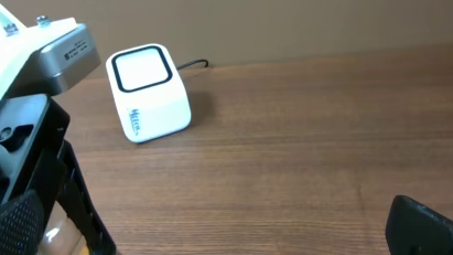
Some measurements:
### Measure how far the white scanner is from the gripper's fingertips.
36.7 centimeters

